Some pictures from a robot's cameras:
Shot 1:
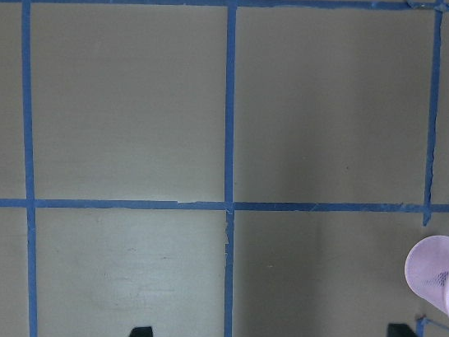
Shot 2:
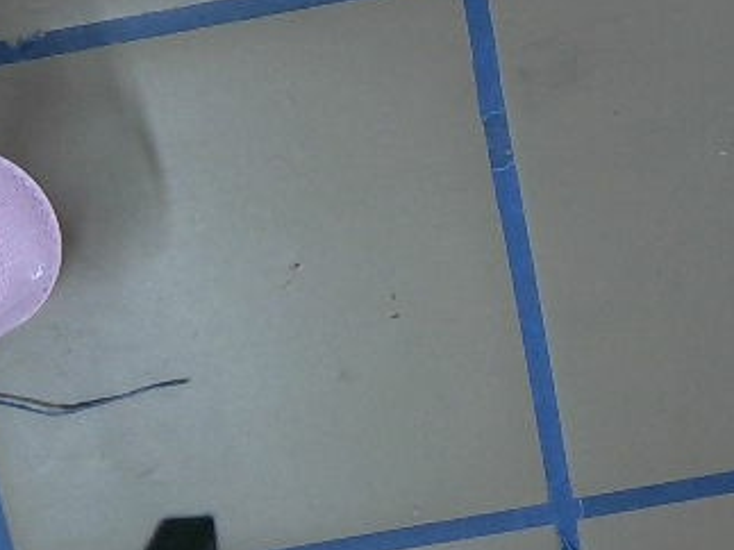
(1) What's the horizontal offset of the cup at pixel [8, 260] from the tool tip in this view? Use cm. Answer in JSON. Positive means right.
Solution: {"right_cm": -18.1}
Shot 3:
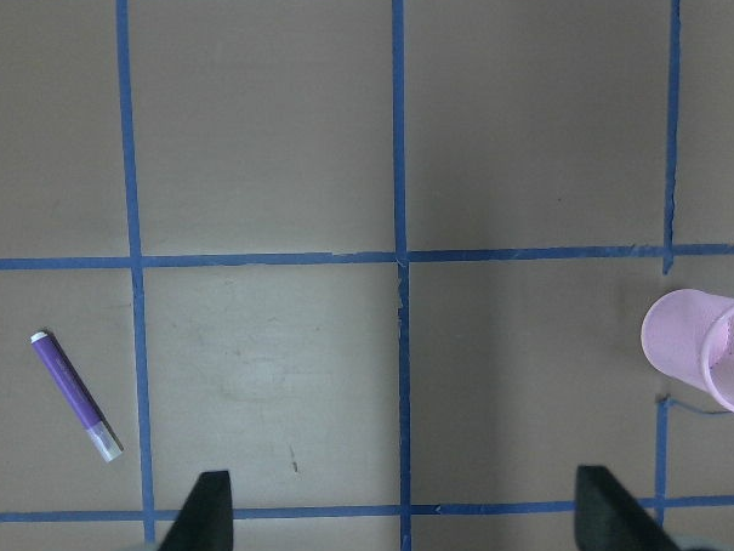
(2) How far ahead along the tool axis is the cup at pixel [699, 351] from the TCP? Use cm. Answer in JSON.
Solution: {"estimate_cm": 26.2}
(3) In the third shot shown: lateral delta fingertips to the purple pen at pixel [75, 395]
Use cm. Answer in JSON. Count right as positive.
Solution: {"right_cm": -27.0}
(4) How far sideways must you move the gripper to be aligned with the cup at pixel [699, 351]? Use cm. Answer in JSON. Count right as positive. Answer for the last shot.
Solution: {"right_cm": 24.3}
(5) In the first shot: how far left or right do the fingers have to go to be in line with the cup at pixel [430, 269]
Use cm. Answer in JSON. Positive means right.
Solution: {"right_cm": 19.4}
